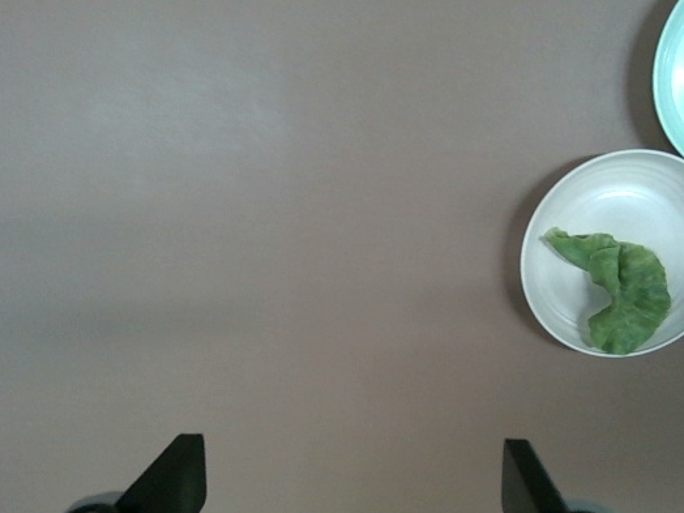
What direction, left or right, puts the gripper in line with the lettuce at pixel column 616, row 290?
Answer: Right.
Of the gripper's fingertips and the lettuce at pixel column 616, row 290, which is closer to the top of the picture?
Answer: The lettuce at pixel column 616, row 290.
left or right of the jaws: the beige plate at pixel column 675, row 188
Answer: Right.
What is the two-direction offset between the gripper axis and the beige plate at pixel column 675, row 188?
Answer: 278 millimeters to the right and 113 millimeters up.
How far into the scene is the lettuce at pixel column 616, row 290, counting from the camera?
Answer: Around 472 millimeters.
